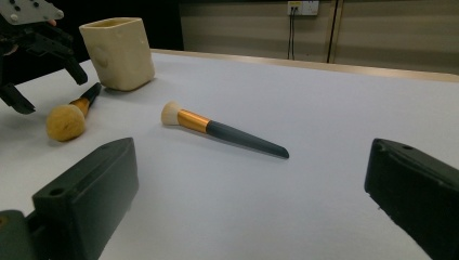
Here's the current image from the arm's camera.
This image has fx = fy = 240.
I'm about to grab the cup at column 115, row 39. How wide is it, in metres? 0.096 m
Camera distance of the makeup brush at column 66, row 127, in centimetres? 28.7 cm
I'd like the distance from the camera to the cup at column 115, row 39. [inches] 14.2 in
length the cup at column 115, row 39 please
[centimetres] 13.8 cm
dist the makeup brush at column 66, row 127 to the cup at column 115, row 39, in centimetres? 15.7 cm
